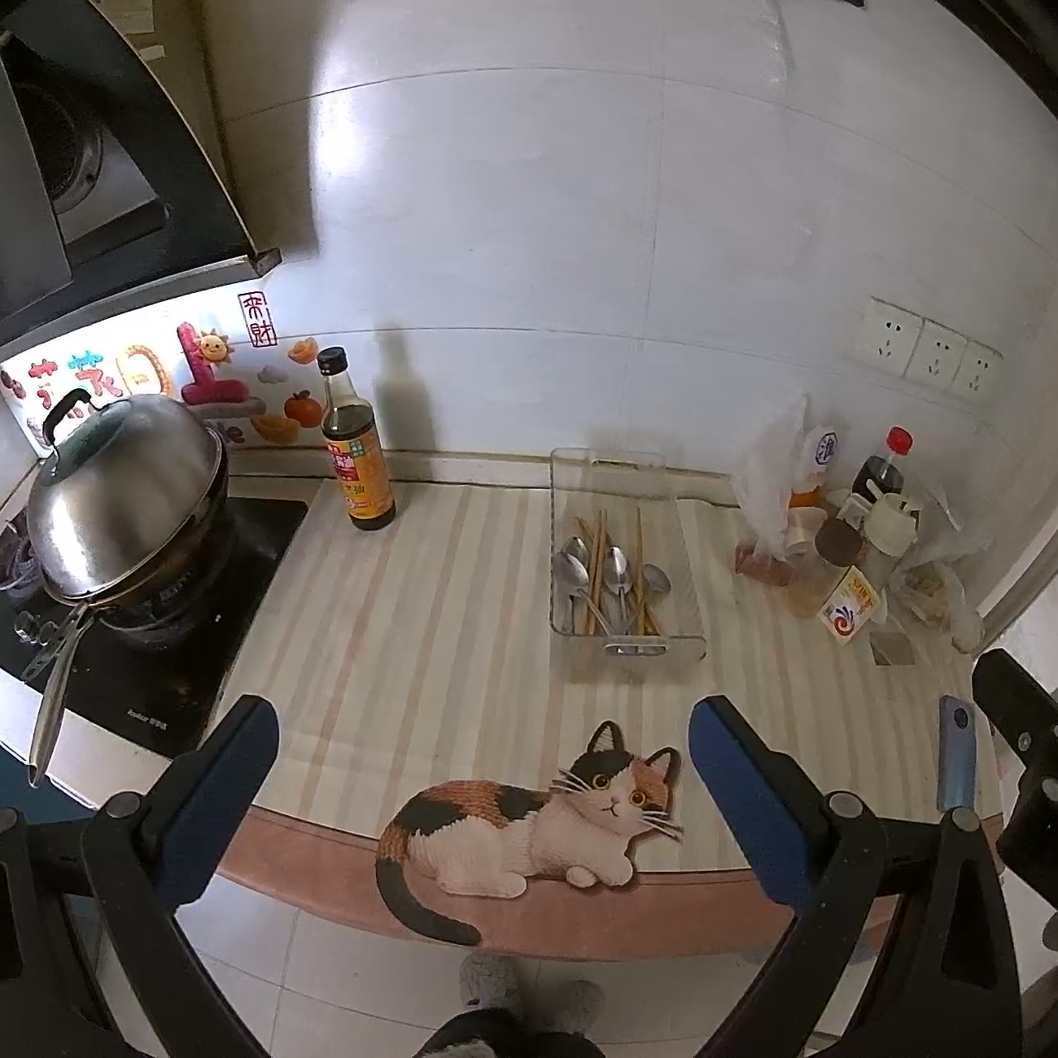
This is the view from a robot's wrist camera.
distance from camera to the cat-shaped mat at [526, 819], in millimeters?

404 millimeters.

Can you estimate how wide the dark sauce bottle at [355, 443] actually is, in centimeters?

6.1 centimeters.

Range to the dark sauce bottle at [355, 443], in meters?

0.530 meters.

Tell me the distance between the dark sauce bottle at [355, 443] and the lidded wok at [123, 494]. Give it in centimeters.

26.1 centimeters.

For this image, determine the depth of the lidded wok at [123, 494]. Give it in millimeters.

411 millimeters.

